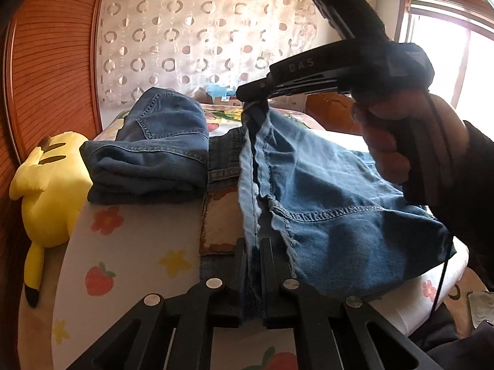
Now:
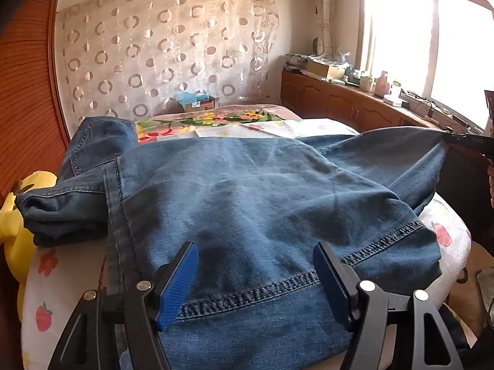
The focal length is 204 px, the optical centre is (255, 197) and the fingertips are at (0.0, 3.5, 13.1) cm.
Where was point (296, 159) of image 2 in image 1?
[350, 165]
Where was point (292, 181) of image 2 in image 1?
[350, 180]
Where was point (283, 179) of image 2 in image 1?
[344, 177]
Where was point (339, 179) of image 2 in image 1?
[381, 189]
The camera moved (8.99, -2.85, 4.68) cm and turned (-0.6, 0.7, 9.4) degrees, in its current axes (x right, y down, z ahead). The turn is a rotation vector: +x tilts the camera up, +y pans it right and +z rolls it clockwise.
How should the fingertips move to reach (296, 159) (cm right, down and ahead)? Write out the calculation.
Match in image 1: (350, 165)
Lens distortion: too large to triangulate
Depth ≈ 25.3 cm
Right of the camera ≈ 5.2 cm
Down from the camera ≈ -4.9 cm
From the fingertips = (right, down, depth) − fingertips = (5.2, -4.9, 25.3) − (0.0, 3.5, 13.1) = (5.2, -8.4, 12.2) cm
Between the fingers? no
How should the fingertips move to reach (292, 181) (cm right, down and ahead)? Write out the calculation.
Match in image 1: (350, 180)
Lens distortion: too large to triangulate
Depth ≈ 21.4 cm
Right of the camera = (x − centre x) × depth / focal length = (292 − 255) × 21.4 / 204 = 3.9 cm
Down from the camera = (y − centre y) × depth / focal length = (181 − 197) × 21.4 / 204 = -1.7 cm
From the fingertips = (right, down, depth) − fingertips = (3.9, -1.7, 21.4) − (0.0, 3.5, 13.1) = (3.9, -5.2, 8.3) cm
Between the fingers? no
